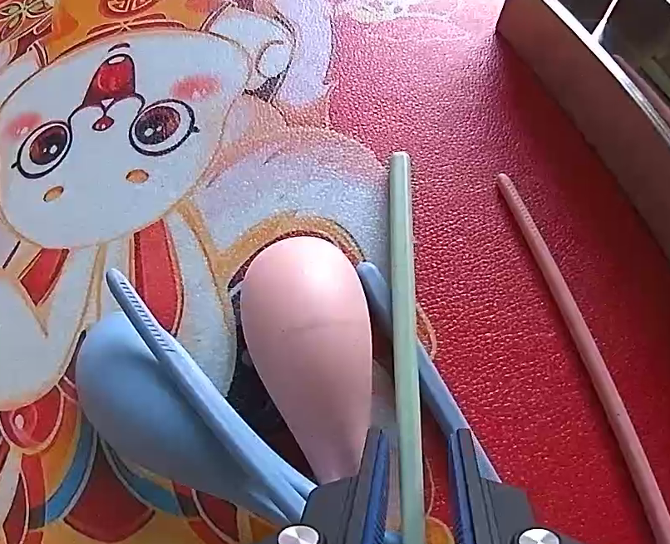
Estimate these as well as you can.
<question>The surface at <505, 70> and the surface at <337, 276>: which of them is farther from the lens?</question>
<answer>The surface at <505, 70></answer>
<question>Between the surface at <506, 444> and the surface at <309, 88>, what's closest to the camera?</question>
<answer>The surface at <506, 444></answer>
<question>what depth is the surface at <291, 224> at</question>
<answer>17.0 centimetres</answer>
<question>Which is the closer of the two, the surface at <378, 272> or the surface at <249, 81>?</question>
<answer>The surface at <378, 272></answer>
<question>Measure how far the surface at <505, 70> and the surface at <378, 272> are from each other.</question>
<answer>12.2 centimetres</answer>
